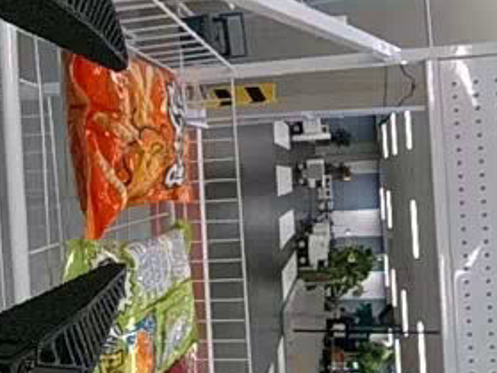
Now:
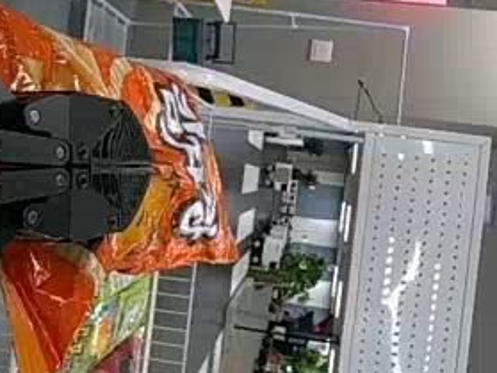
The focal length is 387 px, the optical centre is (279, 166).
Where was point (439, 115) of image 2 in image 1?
hidden
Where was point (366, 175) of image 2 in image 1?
[435, 112]
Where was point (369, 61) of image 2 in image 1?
[388, 27]
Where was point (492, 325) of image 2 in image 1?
out of view
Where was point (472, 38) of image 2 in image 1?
out of view
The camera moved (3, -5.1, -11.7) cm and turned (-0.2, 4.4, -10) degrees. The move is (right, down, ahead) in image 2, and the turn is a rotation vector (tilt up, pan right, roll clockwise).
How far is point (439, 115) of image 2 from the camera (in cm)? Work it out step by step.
Same point in image 1: hidden, so can't triangulate
Estimated depth ≈ 215.2 cm
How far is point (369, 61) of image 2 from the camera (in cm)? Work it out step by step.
Same point in image 1: (388, 27)
Lens distortion: small
With the camera's turn undone = (388, 27) rotated by (0.2, -4.4, 10) degrees = (379, 46)
Disparity in y = 46 - 61 = -15 px
Pixels from centre = 46 - 166 = -120 px
Depth = (focal length · move down - pixels from centre · move ahead) / disparity = (387 · (-5.1) - (-120) · (-11.7)) / (-15) = (-1973.7 - 1404) / (-15) = -3377.7 / (-15) = 225.2 cm
